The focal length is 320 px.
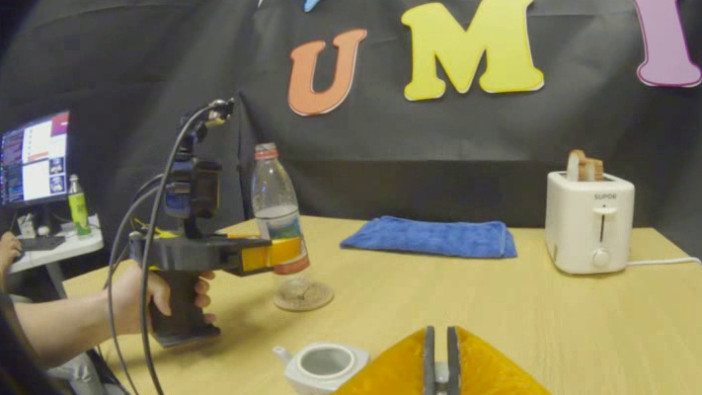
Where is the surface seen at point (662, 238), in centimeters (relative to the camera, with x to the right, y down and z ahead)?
(62.1, 10.5, 40.4)

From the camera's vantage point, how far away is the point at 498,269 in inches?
18.63

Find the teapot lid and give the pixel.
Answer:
[440,371]

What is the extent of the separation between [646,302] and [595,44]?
1.889ft

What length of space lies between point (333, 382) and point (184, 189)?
0.235m

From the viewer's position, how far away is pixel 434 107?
73.6cm

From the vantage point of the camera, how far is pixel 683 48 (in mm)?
273

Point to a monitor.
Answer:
(34,157)

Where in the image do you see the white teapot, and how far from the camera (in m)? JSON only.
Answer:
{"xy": [325, 365], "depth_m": 0.223}

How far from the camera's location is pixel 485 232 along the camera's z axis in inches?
24.36

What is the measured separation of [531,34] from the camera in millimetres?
531

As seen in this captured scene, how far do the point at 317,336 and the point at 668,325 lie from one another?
42.4 centimetres

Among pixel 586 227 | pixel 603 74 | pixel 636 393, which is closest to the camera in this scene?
pixel 636 393

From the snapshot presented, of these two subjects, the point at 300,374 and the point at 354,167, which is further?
the point at 354,167

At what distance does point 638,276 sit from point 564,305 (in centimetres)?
16.4

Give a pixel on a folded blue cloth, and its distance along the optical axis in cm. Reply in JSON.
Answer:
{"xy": [429, 236], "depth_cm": 63.8}

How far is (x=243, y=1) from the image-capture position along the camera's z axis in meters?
1.174

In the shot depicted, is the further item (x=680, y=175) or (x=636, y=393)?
(x=680, y=175)

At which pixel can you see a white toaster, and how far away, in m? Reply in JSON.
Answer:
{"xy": [589, 233], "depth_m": 0.358}

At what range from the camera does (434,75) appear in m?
0.728

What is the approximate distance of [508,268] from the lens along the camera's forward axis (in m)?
0.470

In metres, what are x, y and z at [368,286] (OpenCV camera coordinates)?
(0.022, 0.158, 0.478)

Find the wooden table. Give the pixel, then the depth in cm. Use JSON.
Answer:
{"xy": [601, 343], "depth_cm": 21.9}
